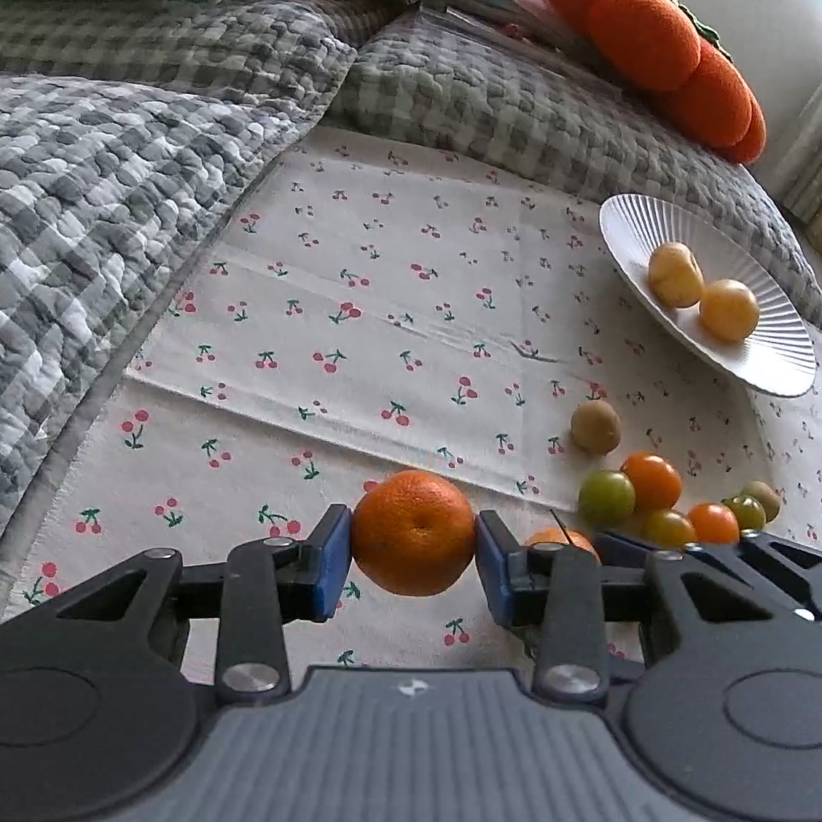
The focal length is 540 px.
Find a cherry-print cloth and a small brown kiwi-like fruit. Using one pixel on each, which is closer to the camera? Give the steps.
Cherry-print cloth: pixel (398, 305), depth ≈ 30.9 cm
Small brown kiwi-like fruit: pixel (596, 427), depth ≈ 27.3 cm
Depths: 27.3 < 30.9
Closer to the camera: small brown kiwi-like fruit
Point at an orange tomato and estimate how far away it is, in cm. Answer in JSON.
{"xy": [656, 483], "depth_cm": 25.3}
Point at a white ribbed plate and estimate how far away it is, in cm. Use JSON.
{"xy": [774, 361], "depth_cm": 35.3}
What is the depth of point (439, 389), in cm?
28.0
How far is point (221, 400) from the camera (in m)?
0.236
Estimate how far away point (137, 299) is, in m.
0.230
